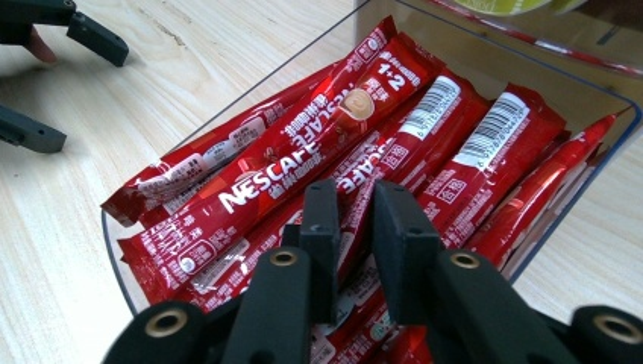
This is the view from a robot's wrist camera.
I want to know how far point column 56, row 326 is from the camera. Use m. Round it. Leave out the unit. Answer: 0.16
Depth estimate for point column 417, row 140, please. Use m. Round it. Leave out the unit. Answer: 0.12
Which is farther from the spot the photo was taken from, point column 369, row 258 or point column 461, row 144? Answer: point column 461, row 144
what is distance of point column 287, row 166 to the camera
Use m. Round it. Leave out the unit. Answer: 0.12
